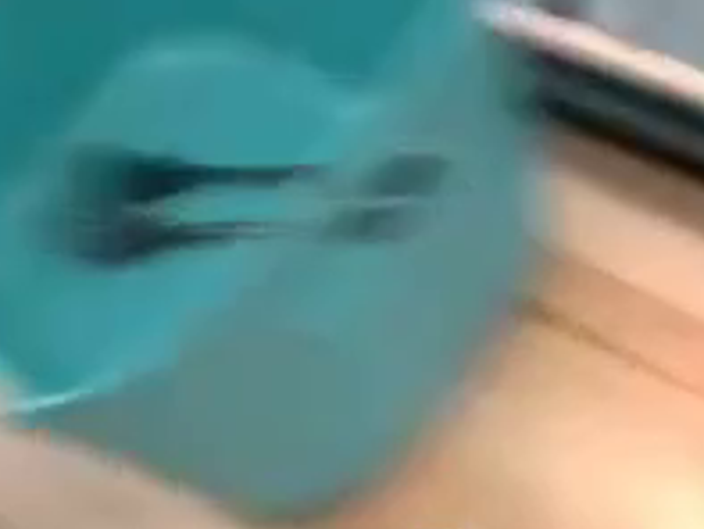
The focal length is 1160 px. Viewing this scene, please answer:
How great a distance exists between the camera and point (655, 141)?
38.7 centimetres

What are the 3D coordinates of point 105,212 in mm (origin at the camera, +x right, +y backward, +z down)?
(-98, -496, -20)

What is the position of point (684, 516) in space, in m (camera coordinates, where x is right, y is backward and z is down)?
(0.096, -0.319, 0.072)

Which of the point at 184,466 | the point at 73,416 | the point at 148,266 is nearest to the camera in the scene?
the point at 73,416

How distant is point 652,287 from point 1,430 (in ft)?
0.833

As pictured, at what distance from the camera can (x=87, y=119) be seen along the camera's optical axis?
0.528 metres

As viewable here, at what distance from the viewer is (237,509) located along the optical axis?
365 millimetres

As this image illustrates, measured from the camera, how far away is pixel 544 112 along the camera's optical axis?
42.8cm

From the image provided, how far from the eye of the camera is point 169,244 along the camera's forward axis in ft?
1.550

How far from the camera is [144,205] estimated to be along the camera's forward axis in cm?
48.9

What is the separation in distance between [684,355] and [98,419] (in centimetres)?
17.4

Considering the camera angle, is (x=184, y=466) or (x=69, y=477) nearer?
(x=184, y=466)

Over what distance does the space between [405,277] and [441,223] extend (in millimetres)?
18

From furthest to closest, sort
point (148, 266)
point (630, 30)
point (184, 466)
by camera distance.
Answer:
1. point (630, 30)
2. point (148, 266)
3. point (184, 466)

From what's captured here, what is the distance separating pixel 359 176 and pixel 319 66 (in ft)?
0.626

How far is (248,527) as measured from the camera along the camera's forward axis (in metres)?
0.383

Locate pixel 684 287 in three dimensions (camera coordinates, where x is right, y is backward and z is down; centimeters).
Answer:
(10.7, -36.3, 0.7)

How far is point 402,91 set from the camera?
290 mm

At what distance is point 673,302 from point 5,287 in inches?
10.85

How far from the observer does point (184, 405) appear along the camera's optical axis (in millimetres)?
294

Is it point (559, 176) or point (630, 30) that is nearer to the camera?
point (559, 176)

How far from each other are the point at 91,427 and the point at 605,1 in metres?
1.479
